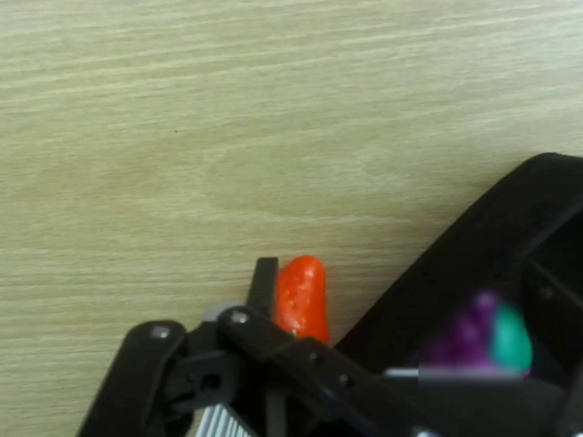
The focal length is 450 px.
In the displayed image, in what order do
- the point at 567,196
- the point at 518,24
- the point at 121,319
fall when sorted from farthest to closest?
1. the point at 121,319
2. the point at 518,24
3. the point at 567,196

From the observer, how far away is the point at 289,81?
20.8 centimetres

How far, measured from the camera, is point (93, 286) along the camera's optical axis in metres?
0.232

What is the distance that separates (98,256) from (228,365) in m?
0.141

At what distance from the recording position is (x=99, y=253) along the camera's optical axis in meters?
0.228

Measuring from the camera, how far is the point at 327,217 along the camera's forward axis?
222 millimetres

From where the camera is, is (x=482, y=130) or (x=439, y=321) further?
(x=482, y=130)

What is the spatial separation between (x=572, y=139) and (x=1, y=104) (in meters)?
0.271

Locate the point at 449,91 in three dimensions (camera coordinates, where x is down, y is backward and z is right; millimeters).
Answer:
(-60, -208, 75)

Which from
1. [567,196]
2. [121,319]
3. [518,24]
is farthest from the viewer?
[121,319]

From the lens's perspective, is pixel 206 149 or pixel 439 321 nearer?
pixel 439 321

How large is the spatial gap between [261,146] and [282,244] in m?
0.050

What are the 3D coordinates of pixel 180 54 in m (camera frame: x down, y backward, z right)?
(-0.075, -0.207, -0.050)

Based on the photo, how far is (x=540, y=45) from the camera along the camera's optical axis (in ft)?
0.666

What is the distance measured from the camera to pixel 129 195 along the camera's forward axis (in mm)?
221

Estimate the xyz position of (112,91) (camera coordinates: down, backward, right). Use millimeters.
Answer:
(-58, -211, -82)

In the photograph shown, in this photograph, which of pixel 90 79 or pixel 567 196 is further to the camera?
pixel 90 79

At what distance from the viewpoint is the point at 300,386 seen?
0.085m

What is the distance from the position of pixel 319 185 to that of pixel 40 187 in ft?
0.439

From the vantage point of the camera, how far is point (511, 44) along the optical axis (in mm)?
203

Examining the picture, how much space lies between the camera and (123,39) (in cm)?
20.6

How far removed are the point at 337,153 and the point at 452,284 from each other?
0.269ft

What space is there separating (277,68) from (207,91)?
34 mm
